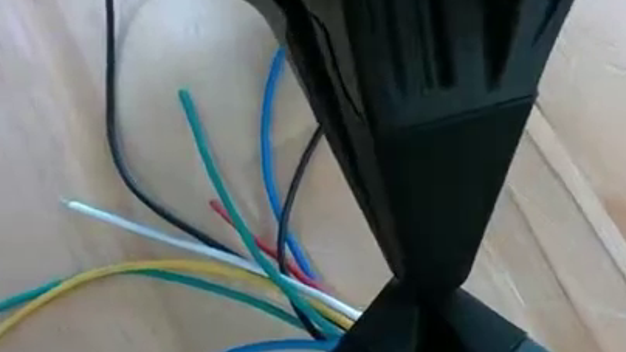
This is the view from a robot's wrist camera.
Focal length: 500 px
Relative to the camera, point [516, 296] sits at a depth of 13.7 centimeters.
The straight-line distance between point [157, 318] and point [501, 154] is 12.8 centimeters.
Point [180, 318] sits 15.9 centimeters from the camera.
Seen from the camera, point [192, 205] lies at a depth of 16.7 centimeters.
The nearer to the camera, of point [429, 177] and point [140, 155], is point [429, 177].
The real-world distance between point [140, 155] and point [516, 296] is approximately 12.8 centimeters.
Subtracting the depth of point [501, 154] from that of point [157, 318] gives 9.4 centimeters.
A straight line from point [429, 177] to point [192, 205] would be 11.4 centimeters long.
